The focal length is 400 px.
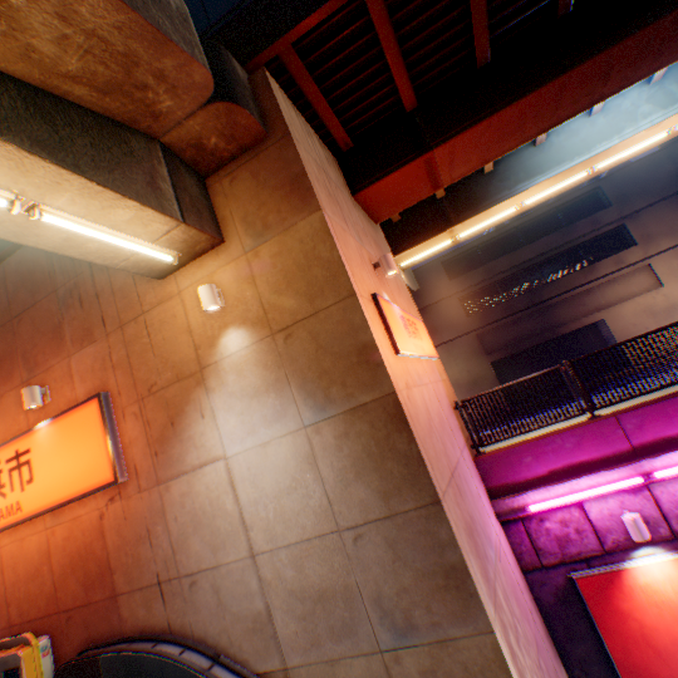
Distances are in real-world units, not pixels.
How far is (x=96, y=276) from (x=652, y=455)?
37.6ft

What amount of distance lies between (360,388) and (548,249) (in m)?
26.9

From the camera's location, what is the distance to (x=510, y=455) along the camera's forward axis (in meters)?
8.96

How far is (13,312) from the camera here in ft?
28.9

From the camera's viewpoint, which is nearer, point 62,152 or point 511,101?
point 62,152

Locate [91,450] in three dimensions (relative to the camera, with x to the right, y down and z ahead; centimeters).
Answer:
(-457, 202, 737)

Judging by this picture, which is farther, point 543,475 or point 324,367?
point 543,475

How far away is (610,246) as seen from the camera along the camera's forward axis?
1074 inches

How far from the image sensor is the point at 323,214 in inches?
244

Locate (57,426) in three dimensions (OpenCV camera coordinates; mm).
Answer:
(-5484, 1675, 7747)

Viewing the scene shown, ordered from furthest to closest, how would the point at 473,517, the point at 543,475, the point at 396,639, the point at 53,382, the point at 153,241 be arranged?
the point at 543,475
the point at 53,382
the point at 473,517
the point at 153,241
the point at 396,639

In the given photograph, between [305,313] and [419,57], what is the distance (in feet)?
21.9

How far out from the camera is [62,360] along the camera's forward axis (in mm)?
8114

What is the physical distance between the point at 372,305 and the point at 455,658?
4.74 meters

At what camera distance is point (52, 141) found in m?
4.17

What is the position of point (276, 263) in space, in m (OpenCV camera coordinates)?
(-1.02, -1.25, 6.43)

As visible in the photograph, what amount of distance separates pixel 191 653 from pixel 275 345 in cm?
476

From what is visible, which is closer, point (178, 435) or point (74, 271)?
point (178, 435)

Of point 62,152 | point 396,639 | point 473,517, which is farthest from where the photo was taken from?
point 473,517

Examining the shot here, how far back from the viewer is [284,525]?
6102 mm

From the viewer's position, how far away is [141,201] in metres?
5.16

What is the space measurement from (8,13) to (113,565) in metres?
8.01

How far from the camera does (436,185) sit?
35.5ft
